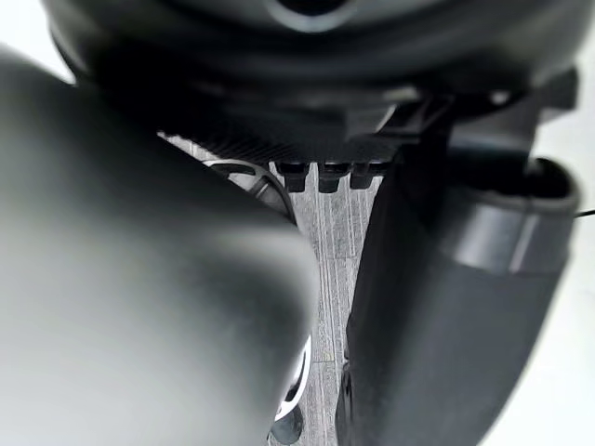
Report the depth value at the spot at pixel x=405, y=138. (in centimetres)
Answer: 6.1 centimetres
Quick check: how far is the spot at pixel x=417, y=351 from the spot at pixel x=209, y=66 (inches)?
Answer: 2.4 inches
